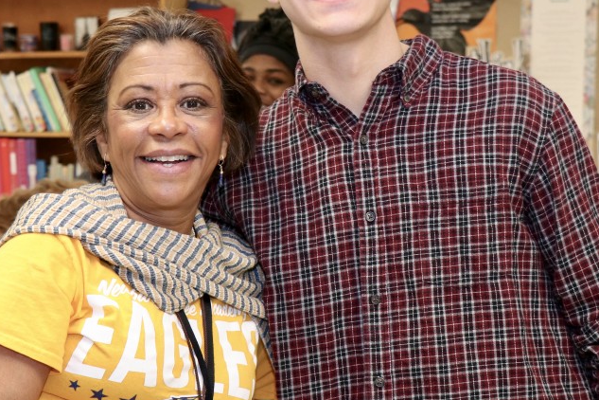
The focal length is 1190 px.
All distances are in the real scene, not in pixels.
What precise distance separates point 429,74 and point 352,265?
0.27 meters

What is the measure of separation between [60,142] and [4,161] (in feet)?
0.99

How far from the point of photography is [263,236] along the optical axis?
161 cm

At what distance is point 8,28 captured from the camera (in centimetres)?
594

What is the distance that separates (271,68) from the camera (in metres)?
3.29

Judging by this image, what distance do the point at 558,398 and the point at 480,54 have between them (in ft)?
13.3

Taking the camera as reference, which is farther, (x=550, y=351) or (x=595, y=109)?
(x=595, y=109)

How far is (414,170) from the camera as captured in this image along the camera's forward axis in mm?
1521

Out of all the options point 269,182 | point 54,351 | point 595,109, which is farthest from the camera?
point 595,109

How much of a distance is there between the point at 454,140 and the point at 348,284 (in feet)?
0.74

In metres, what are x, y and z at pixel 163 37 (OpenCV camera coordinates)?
(-0.18, -0.21, 1.55)

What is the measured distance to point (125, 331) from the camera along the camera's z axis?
1400 millimetres

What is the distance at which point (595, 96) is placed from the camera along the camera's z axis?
5.29 m

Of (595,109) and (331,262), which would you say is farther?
(595,109)

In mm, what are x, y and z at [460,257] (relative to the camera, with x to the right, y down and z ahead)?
(200, 71, 1486)

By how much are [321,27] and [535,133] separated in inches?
11.7

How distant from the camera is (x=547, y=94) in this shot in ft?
5.01

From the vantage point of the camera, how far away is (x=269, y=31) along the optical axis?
3306 millimetres

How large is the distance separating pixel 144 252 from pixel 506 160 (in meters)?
0.46

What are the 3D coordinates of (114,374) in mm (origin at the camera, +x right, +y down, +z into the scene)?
(-216, 203, 1378)

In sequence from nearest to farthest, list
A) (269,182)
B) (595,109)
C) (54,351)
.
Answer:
(54,351), (269,182), (595,109)

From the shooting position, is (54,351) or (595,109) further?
(595,109)

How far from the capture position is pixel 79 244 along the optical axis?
1408mm
